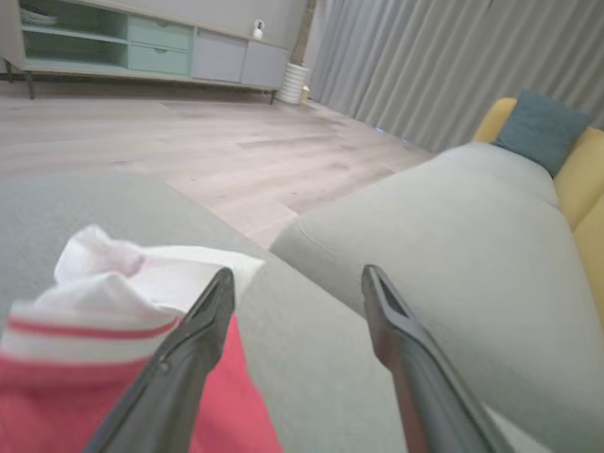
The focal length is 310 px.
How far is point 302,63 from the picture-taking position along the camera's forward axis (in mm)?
3358

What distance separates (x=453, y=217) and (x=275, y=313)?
0.537 metres

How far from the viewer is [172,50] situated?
2.049 meters

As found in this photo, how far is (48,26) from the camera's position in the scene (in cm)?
155.7

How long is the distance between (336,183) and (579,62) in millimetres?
2491

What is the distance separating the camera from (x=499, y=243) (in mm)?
640

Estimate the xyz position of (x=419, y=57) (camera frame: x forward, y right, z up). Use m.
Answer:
(3.228, 1.166, 1.679)

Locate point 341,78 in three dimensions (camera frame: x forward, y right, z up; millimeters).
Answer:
(3728, 450, 1704)

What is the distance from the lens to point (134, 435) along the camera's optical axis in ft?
0.170

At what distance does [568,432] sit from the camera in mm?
357

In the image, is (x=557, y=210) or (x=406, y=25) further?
(x=406, y=25)

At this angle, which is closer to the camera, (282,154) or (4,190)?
(4,190)

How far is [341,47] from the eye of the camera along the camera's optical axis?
3630 millimetres

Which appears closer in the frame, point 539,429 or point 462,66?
point 539,429

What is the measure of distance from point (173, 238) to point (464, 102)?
345.5cm

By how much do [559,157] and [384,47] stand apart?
2.124m

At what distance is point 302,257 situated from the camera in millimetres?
511

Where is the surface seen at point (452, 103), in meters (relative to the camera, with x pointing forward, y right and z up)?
(3.161, 1.478, 1.204)

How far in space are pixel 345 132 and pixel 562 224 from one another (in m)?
2.198

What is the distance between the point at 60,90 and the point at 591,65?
3.849m

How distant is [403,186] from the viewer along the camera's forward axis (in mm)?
806

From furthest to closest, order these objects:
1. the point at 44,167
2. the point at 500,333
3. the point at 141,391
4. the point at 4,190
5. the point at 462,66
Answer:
1. the point at 462,66
2. the point at 44,167
3. the point at 500,333
4. the point at 4,190
5. the point at 141,391

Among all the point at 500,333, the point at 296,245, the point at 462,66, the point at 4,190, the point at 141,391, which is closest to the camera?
the point at 141,391
